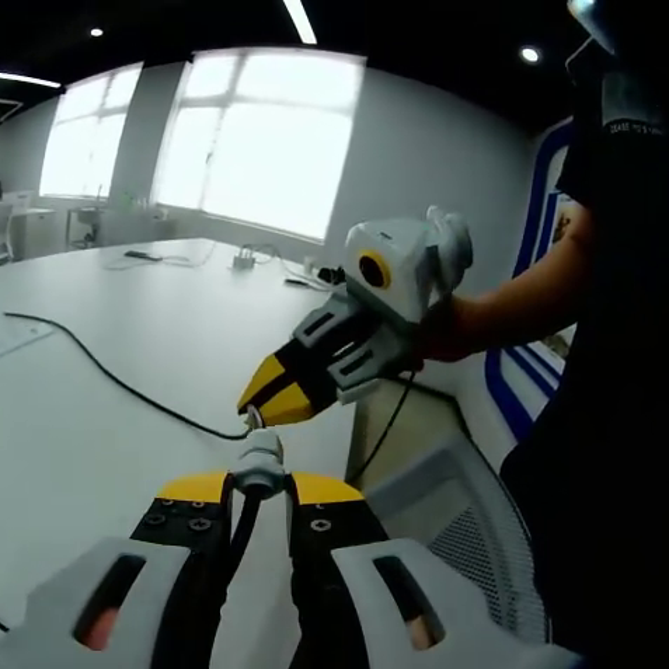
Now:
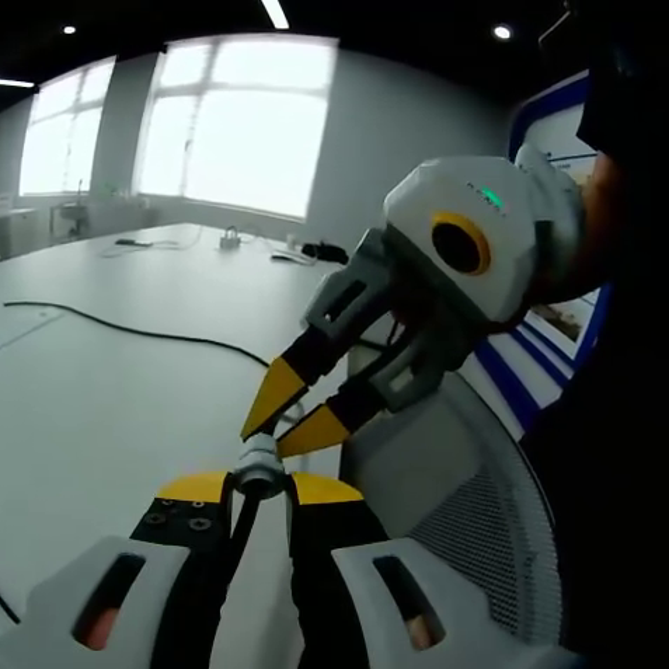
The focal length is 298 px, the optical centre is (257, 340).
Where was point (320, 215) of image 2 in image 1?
[339, 237]
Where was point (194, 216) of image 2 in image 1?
[211, 231]
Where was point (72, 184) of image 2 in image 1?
[92, 188]
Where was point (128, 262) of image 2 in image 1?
[136, 276]
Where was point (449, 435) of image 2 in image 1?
[463, 518]
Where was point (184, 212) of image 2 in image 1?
[202, 226]
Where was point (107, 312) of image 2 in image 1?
[103, 332]
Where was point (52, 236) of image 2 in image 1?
[68, 239]
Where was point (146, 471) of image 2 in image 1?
[119, 526]
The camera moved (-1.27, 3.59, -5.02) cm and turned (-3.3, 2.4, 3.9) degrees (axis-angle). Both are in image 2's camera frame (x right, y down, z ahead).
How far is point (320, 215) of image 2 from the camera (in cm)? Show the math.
In image 1: (339, 237)
Lens distortion: too large to triangulate
Depth ≈ 227.0 cm
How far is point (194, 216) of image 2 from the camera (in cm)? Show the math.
In image 1: (211, 231)
Lens distortion: too large to triangulate
Depth ≈ 261.8 cm
